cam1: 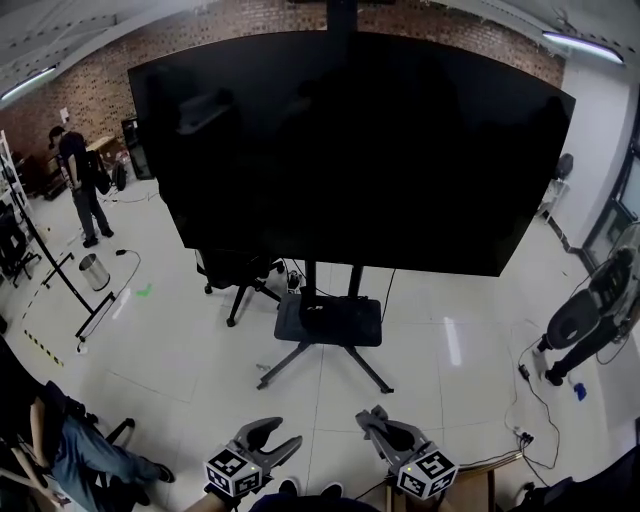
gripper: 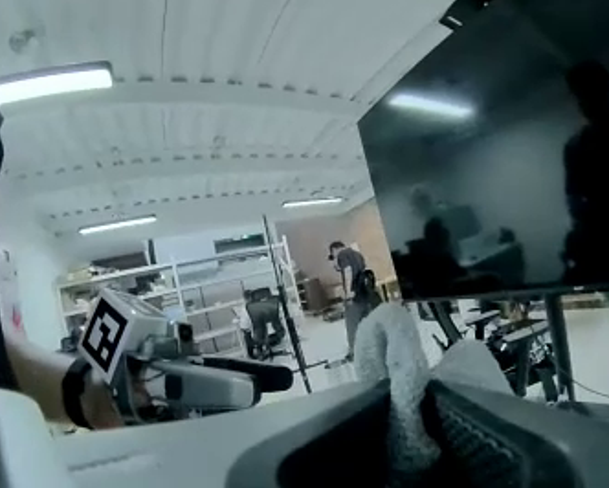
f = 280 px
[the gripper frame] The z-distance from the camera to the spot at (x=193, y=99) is 2.29 metres.
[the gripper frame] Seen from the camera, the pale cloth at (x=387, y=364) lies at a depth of 0.10 metres.
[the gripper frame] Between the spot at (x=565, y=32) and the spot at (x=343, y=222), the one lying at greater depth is the spot at (x=343, y=222).
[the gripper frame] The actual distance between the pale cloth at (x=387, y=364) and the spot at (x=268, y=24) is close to 2.34 metres.
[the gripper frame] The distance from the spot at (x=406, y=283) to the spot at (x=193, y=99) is 2.32 metres.
